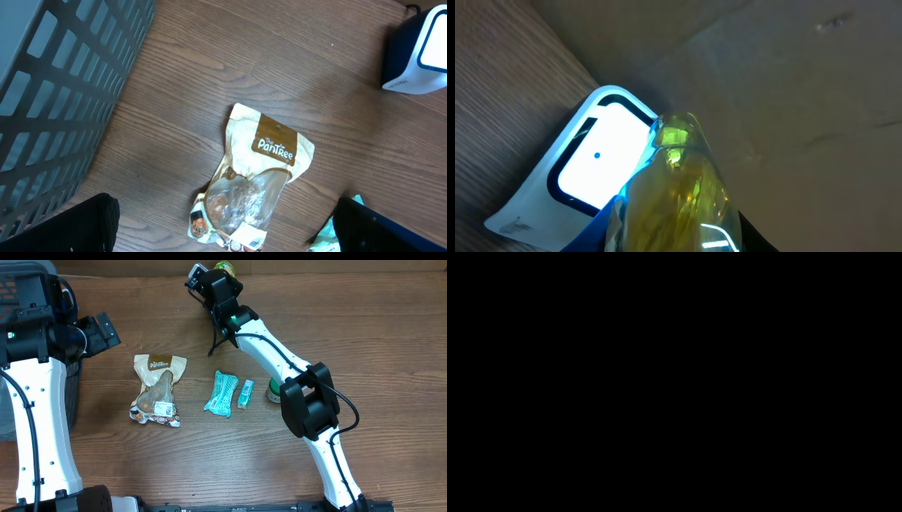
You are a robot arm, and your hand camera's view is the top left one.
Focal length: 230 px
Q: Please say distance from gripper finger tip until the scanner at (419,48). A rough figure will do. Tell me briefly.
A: Close to 42 cm.
